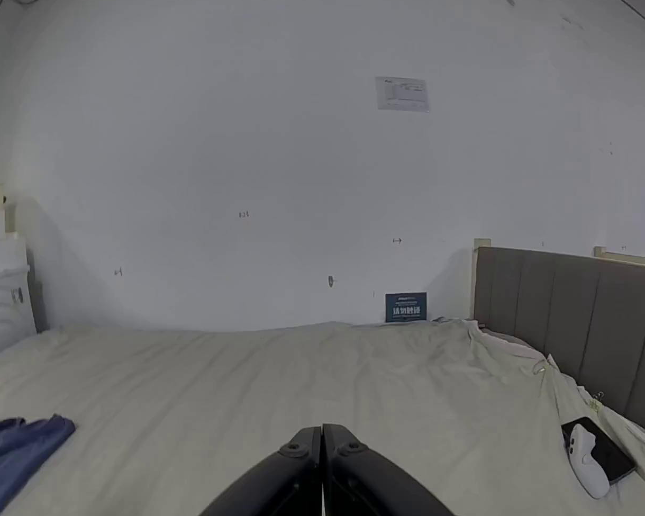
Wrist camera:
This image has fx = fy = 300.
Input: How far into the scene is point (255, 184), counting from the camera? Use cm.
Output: 116.6 cm
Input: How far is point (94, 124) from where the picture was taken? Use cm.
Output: 114.2 cm
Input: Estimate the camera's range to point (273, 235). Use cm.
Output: 117.7 cm
